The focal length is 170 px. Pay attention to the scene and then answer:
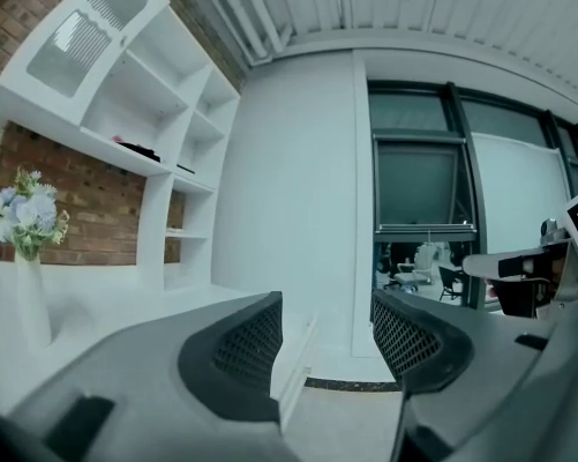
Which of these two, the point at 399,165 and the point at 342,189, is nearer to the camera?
the point at 342,189

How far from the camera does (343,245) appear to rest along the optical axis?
3.274ft

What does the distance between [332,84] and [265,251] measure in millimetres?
1387

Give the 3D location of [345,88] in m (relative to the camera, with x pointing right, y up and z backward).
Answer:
(0.403, 1.111, -1.036)

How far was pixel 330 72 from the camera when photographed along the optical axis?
1.09 m

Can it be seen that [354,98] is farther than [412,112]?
No

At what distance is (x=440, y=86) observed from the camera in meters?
1.00

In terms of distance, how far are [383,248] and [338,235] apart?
48.2cm

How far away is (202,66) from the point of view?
68.4 centimetres

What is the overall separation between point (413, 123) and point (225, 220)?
1.89 metres

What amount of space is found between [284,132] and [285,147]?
0.14 meters

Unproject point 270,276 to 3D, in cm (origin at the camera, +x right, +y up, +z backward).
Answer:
(-12.3, -29.7, -115.1)

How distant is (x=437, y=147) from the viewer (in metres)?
1.06

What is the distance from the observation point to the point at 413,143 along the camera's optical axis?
3.705ft

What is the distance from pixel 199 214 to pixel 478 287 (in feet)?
6.57

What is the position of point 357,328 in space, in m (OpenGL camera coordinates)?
(0.373, -0.584, -0.921)

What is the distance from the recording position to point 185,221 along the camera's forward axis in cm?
99.5

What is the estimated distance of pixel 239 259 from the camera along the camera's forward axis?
1.24m

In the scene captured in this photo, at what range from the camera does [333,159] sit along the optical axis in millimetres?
1041

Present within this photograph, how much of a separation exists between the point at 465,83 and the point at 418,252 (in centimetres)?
191.0
